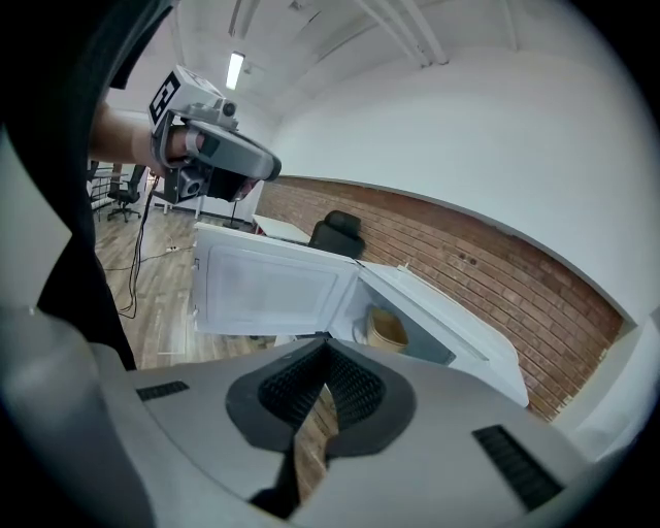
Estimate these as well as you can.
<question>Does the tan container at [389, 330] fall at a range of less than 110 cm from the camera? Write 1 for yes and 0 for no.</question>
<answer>1</answer>
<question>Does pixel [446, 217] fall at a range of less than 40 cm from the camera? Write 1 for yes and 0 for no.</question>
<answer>0</answer>
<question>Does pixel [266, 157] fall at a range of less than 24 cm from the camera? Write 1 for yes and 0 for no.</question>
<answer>1</answer>
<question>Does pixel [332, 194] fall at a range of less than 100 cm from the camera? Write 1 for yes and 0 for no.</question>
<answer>0</answer>
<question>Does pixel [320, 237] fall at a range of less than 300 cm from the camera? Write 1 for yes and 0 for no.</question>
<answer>1</answer>
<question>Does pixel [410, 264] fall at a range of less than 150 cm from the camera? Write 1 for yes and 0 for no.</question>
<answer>1</answer>
